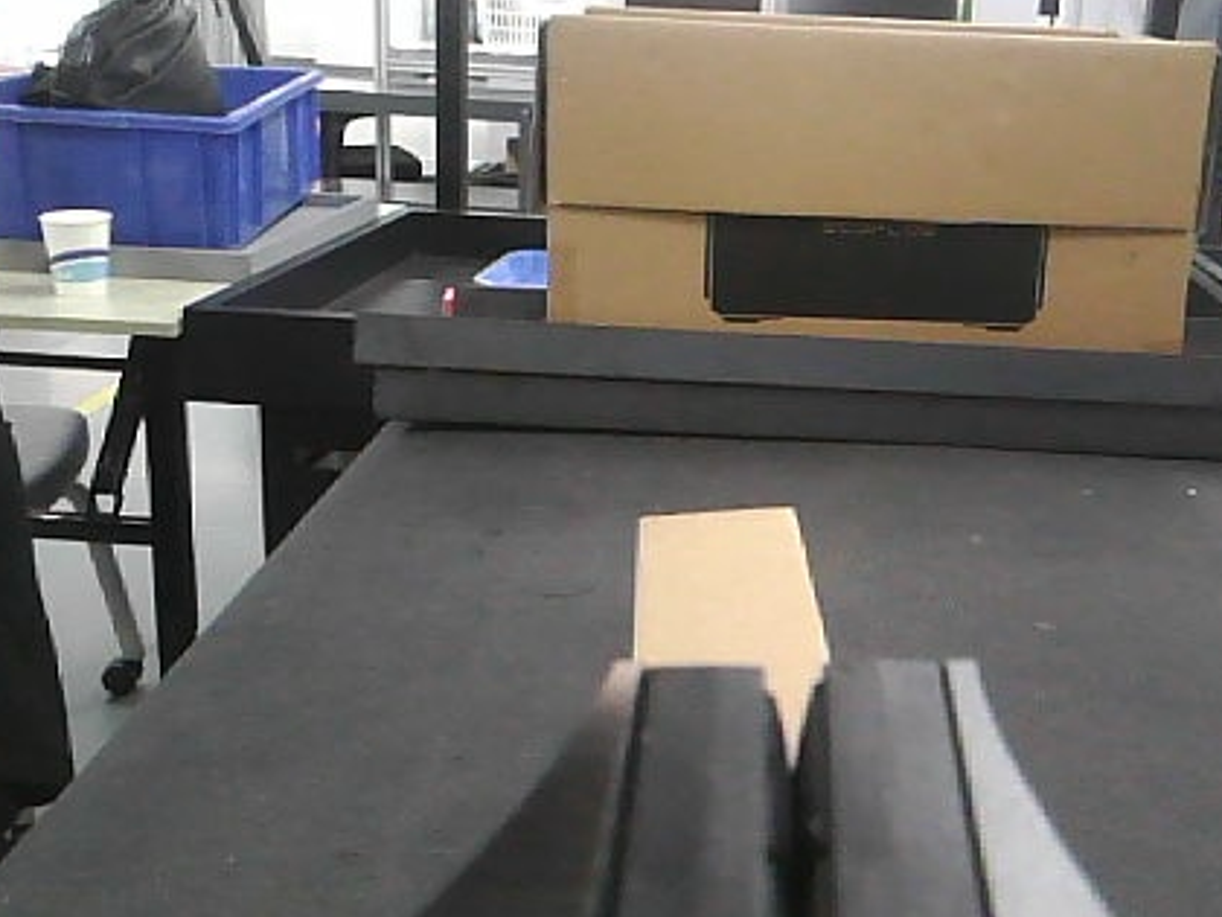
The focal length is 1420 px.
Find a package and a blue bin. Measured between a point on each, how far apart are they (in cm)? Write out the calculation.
Package: pixel (757, 176), depth ≈ 99.9 cm
Blue bin: pixel (181, 179), depth ≈ 163.0 cm
Difference across the image ≈ 66.6 cm
Depth difference = 163.0 - 99.9 = 63.1 cm
Total distance = √(difference across the image² + depth difference²) = √(66.6² + 63.1²) = 91.7 cm
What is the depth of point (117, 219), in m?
1.64
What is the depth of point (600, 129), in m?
0.99
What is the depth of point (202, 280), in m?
1.61
